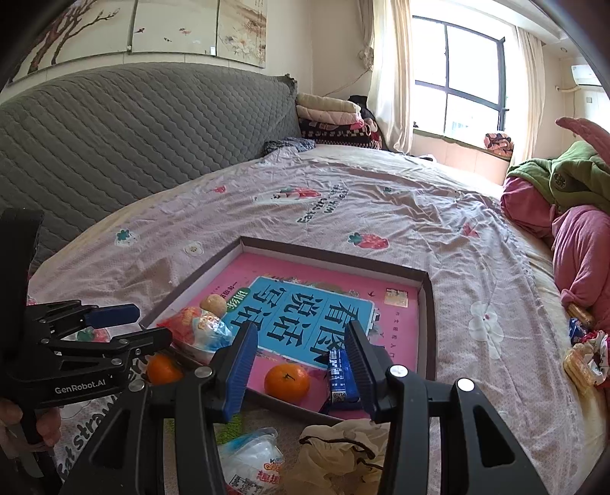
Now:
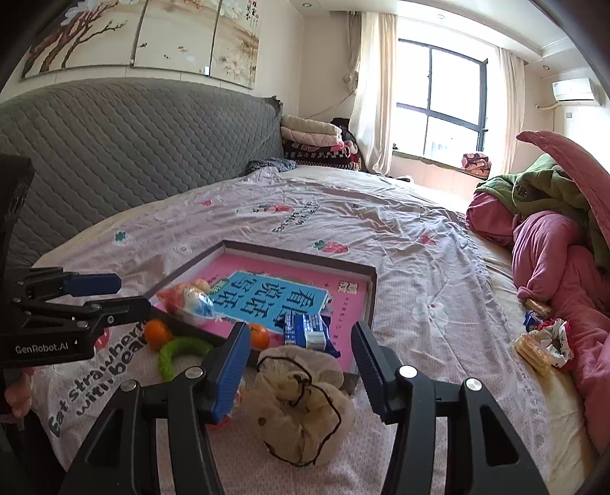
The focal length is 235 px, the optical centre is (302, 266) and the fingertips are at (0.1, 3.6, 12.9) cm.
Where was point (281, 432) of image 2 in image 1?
out of view
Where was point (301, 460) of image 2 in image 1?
out of view
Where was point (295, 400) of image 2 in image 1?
[348, 473]
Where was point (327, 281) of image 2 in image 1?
[371, 289]
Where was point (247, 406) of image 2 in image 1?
[288, 486]
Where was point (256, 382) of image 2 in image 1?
[300, 461]
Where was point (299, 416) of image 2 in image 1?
[351, 485]
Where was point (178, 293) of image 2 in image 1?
[185, 325]
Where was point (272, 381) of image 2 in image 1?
[320, 457]
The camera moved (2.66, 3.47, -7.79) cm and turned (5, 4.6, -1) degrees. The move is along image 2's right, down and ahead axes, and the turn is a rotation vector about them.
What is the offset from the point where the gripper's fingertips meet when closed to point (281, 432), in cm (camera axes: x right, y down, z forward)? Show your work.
Same point in image 1: out of view, so can't triangulate
Depth by eye ≈ 15.1 cm
Right of the camera ≈ -1.7 cm
Down from the camera ≈ 13.1 cm
From the fingertips = (right, down, depth) - fingertips = (-1.7, 13.1, 15.1) - (0.1, 3.6, 12.9) = (-1.8, 9.5, 2.2) cm
Would the fingertips close on that exact spot? no
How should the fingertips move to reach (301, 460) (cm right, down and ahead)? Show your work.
Same point in image 1: out of view, so can't triangulate
Depth by eye ≈ 13.8 cm
Right of the camera ≈ -0.1 cm
Down from the camera ≈ 15.3 cm
From the fingertips = (right, down, depth) - fingertips = (-0.1, 15.3, 13.8) - (0.1, 3.6, 12.9) = (-0.2, 11.7, 0.9) cm
Would the fingertips close on that exact spot? no
